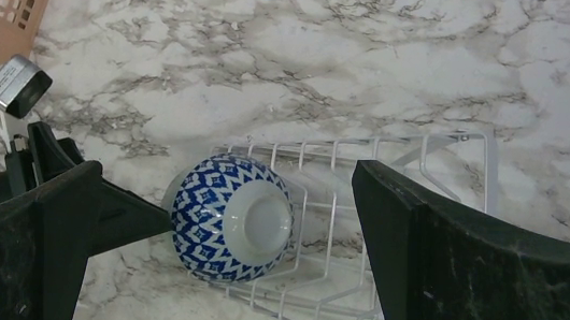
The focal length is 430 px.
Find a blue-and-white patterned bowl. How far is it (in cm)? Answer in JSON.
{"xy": [231, 209], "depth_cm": 33.1}
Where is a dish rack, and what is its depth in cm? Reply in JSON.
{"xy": [321, 292], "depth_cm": 44.6}
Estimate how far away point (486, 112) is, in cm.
44.8
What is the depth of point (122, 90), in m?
0.569
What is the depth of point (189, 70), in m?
0.550
